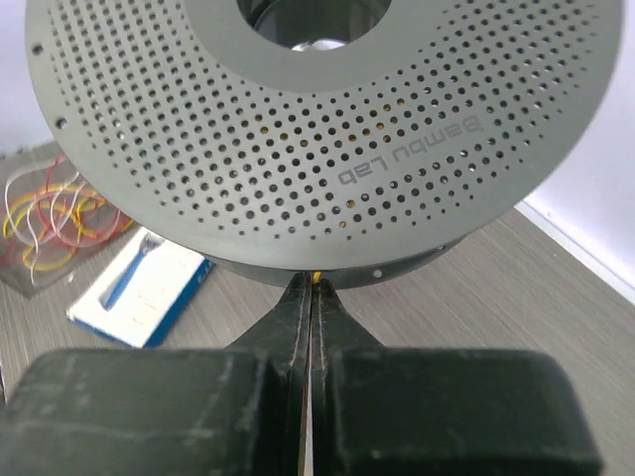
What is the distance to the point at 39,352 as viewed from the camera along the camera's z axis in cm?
47.2

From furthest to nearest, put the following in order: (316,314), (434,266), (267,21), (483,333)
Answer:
1. (434,266)
2. (483,333)
3. (267,21)
4. (316,314)

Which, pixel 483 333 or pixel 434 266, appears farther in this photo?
pixel 434 266

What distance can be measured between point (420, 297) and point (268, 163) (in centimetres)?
43.1

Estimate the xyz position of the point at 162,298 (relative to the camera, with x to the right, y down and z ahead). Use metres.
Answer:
(-0.192, 0.075, 0.474)

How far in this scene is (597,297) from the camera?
498 millimetres

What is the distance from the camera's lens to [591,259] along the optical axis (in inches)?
21.23

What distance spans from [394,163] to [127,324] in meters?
0.442

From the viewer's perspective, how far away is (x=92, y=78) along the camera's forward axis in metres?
0.121

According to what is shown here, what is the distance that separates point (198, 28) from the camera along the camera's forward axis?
0.123 metres

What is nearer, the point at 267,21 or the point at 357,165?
the point at 357,165

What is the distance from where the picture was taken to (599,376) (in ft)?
1.448

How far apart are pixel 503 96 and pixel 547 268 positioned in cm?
49.3

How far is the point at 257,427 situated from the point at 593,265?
62.8 centimetres

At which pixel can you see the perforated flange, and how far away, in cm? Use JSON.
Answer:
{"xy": [327, 139], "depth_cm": 11.3}

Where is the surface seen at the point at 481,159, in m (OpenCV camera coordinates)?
(0.046, -0.022, 0.110)

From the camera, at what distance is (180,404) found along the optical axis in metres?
0.032

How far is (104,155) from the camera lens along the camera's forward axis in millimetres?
116

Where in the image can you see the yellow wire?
(316, 280)
